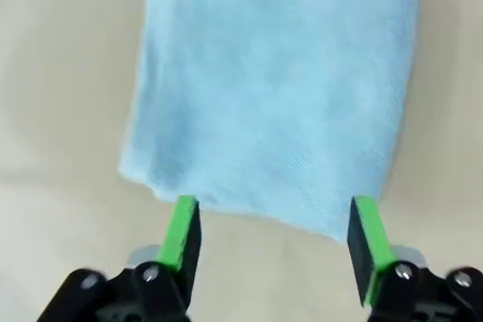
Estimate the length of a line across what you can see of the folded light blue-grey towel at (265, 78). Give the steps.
Actual size ~ 18.0 cm
Endpoints: (139, 60), (403, 99)
Size in pixels = sqrt((403 - 139)**2 + (99 - 60)**2) = 267 px
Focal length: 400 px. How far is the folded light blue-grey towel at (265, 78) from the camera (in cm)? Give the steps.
Depth = focal length * actual size / size in pixels = 400 * 18.0 / 267 = 27.0 cm
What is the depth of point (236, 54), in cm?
25.9
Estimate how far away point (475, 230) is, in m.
0.253
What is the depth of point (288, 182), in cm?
27.1
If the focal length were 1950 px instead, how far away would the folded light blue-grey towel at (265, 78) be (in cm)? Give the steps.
Depth = focal length * actual size / size in pixels = 1950 * 18.0 / 267 = 131.5 cm
